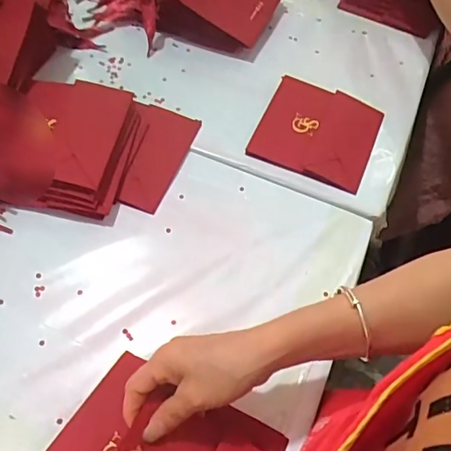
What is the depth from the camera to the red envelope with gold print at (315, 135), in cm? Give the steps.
Edge pixels: (265, 111), (371, 151)
Actual span parallel to the image plane: about 14.2 cm
Span in pixels = sqrt((371 - 265)^2 + (151 - 111)^2) = 113 px
Focal length: about 470 px
Distance = focal length * actual span / span in pixels = 470 * 14.2 / 113 = 59.1 cm
